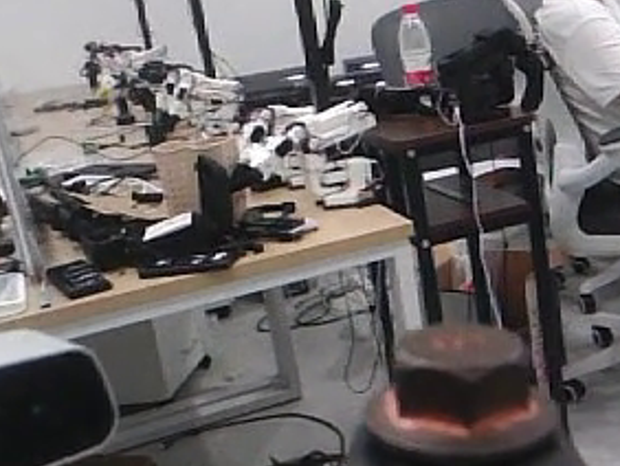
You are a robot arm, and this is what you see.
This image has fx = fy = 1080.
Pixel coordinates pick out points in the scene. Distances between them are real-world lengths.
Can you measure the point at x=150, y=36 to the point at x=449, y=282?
It comes to 2.16 meters.

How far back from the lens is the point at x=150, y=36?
Somewhere near 4.25 meters.

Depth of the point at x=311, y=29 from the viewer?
Somewhere near 2.04 meters.

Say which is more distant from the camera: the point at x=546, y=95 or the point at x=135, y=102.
The point at x=135, y=102 is further.

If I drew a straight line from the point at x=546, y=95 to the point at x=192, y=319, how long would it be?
1.30 meters or so.

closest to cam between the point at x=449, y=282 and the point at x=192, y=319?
The point at x=449, y=282 is closest.

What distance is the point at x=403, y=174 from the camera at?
That's 1.96 meters.

